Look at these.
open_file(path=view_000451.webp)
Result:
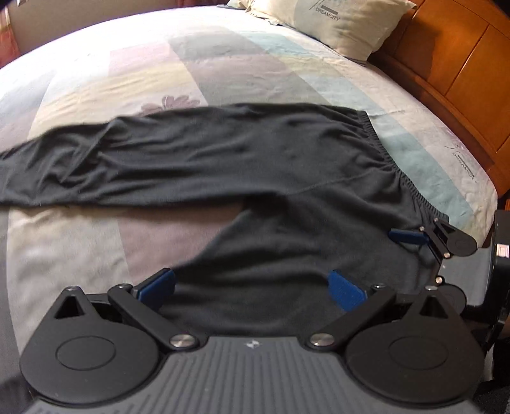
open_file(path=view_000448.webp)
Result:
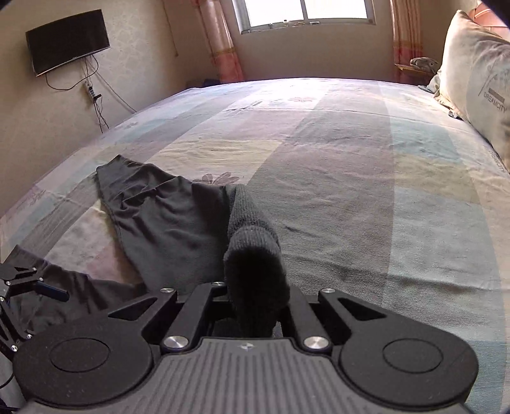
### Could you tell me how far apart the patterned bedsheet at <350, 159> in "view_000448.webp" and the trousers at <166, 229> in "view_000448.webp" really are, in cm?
34.7

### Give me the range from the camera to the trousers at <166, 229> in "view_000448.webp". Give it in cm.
35.6

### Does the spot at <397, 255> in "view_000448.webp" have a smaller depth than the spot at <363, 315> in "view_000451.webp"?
no

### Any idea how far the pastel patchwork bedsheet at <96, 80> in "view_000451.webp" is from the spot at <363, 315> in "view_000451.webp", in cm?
59.9

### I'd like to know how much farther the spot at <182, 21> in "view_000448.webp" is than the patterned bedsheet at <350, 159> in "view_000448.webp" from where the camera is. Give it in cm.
151.4

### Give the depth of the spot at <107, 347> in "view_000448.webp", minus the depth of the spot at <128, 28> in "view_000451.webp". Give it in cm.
-57.3

